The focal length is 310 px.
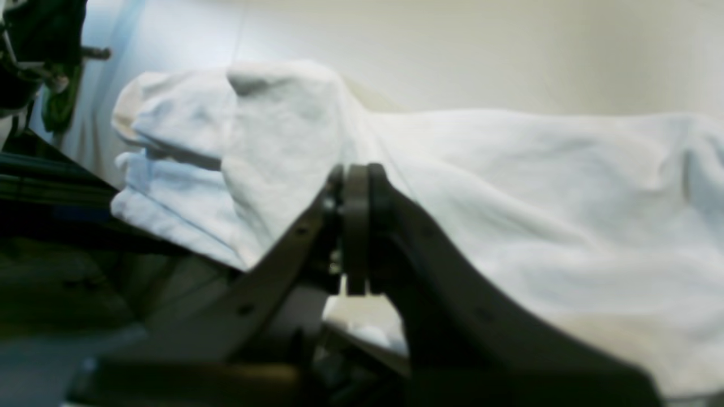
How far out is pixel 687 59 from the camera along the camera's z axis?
0.140 metres

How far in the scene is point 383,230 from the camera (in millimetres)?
94

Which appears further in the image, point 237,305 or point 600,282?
point 600,282

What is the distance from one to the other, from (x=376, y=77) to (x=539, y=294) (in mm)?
183

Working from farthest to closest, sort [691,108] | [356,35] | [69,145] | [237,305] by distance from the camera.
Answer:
[69,145], [356,35], [691,108], [237,305]

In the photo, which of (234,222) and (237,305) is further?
(234,222)

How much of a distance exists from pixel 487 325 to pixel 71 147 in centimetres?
94.9

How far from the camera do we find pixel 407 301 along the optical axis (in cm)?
8.3

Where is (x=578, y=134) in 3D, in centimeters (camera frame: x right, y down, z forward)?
(10.6, -3.4, 15.1)

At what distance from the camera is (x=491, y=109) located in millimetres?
186

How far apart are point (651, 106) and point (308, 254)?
0.176 meters

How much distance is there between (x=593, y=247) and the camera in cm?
15.1

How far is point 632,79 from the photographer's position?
151 millimetres

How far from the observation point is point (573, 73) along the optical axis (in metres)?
0.165

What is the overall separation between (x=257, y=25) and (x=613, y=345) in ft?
1.313

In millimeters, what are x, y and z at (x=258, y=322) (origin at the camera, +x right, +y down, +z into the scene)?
(-19, 22, 57)

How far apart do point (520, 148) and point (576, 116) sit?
30 mm

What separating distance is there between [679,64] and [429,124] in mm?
122

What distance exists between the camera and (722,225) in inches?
5.07

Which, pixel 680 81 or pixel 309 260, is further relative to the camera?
pixel 680 81

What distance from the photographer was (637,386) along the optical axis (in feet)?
0.129

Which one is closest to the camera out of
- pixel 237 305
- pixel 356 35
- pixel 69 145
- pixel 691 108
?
pixel 237 305

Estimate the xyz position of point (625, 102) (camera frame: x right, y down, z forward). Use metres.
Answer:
(0.129, -0.050, 0.151)
